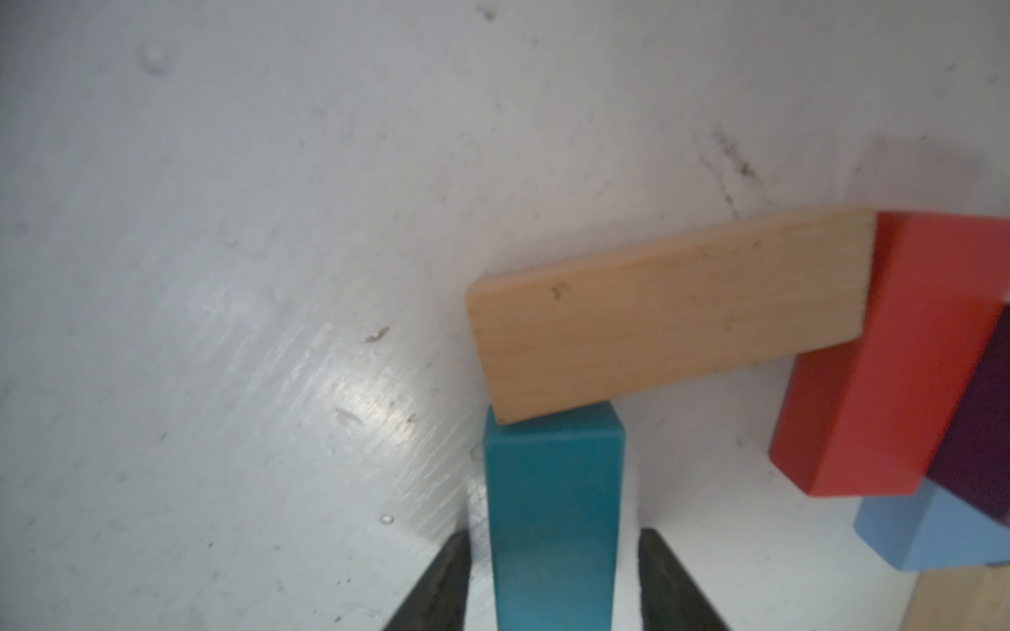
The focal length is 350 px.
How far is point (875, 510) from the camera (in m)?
0.102
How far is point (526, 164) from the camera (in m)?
0.067
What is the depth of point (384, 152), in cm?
6.3
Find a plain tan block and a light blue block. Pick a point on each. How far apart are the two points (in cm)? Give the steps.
Plain tan block: pixel (597, 327), depth ≈ 6.8 cm
Light blue block: pixel (552, 458), depth ≈ 7.2 cm
Offset in the image plane ≈ 2.6 cm
Depth offset = 7.2 - 6.8 = 0.4 cm
Distance = √(offset in the image plane² + depth offset²) = √(2.6² + 0.4²) = 2.6 cm
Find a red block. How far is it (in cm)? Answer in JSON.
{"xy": [875, 390], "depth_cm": 7.7}
